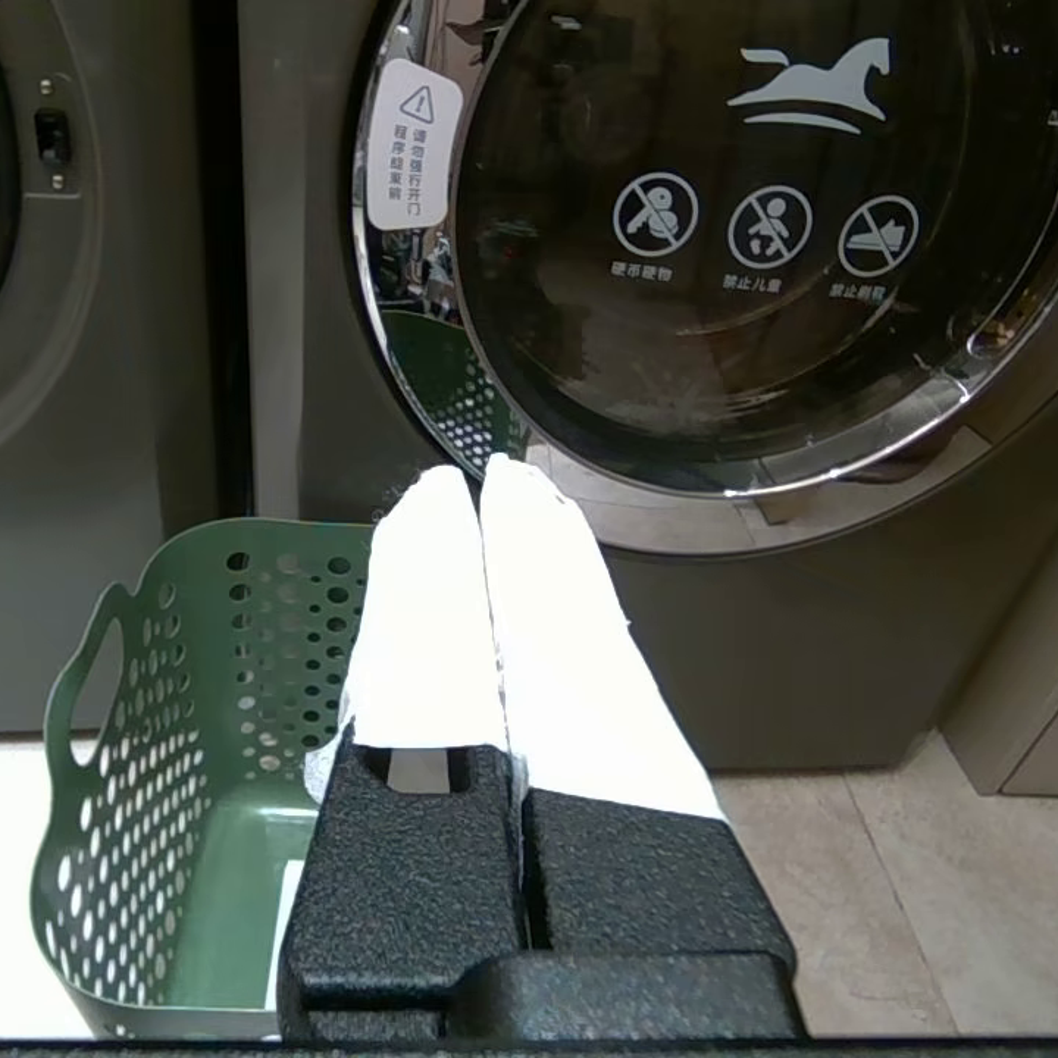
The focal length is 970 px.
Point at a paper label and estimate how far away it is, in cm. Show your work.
Position in the image: (416, 97)
Opposite edges: (400, 229), (422, 66)
Size in the image = sqrt((422 - 400)^2 + (229 - 66)^2) = 164 px
Real size ≈ 9.3 cm
Distance = focal length * real size / size in the image = 970 * 9.3 / 164 = 55.0 cm
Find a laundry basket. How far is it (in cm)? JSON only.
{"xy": [181, 820], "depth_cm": 77.5}
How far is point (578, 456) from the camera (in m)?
0.695
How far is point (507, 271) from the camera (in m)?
0.628
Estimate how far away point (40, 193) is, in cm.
65.3
